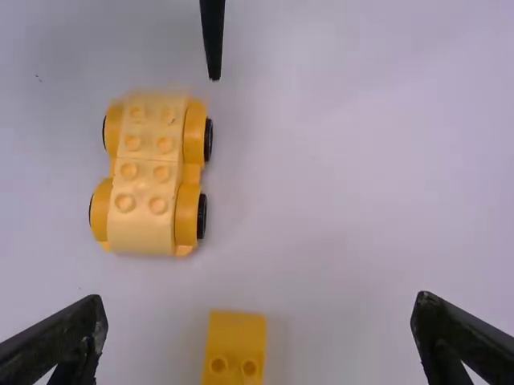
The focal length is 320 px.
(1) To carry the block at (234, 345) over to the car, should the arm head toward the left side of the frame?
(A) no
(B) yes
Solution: B
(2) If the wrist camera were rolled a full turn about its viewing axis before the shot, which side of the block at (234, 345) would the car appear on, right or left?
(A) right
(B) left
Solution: B
